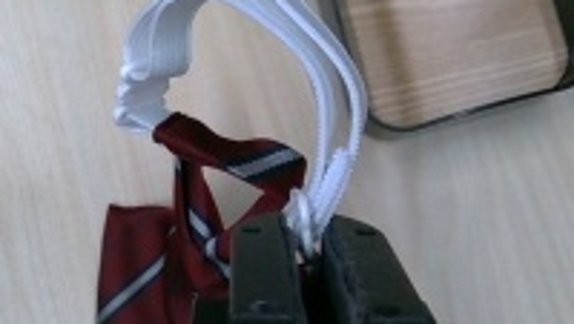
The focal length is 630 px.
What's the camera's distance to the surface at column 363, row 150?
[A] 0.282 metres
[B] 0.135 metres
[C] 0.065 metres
A
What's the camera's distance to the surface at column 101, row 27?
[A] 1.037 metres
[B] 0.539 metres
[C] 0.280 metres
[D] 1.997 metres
C
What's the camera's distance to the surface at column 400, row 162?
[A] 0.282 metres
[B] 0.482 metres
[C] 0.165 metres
A
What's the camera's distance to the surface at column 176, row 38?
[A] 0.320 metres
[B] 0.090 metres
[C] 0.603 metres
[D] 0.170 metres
D
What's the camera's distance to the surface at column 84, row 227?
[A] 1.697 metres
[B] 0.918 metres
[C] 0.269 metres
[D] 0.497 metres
C
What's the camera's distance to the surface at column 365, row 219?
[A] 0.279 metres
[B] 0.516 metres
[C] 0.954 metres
A
